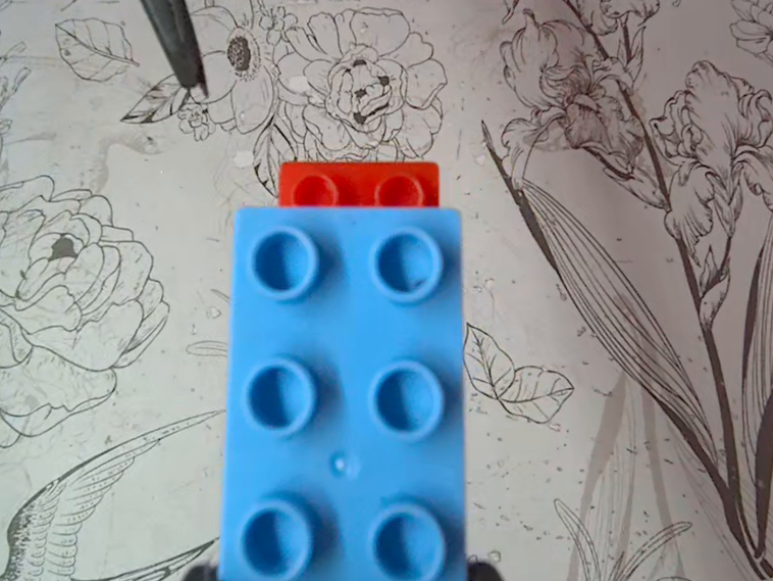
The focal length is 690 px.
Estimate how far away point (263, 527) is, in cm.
8.6
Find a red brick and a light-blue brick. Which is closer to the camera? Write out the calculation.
Red brick: pixel (358, 185), depth: about 12.9 cm
Light-blue brick: pixel (347, 462), depth: about 8.7 cm
Depths: 8.7 < 12.9
Closer: light-blue brick
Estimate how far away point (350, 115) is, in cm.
42.5
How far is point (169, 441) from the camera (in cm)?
37.1
